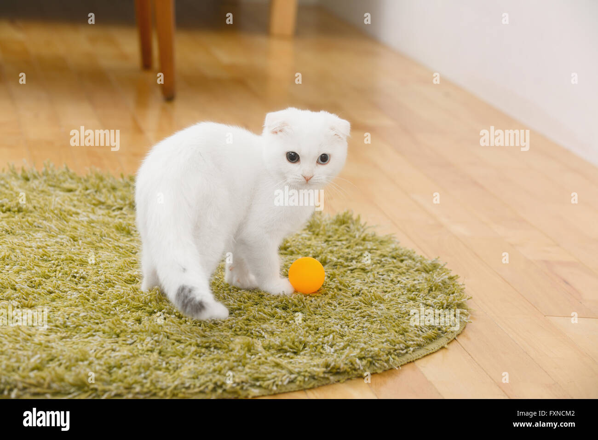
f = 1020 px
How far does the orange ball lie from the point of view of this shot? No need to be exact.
about 1108 mm
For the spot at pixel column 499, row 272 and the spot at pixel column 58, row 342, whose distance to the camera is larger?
the spot at pixel column 499, row 272
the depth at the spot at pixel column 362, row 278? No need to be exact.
about 1162 mm
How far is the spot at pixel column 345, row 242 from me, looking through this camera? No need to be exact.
about 1256 mm
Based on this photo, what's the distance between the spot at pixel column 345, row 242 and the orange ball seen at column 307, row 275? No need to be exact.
about 159 mm
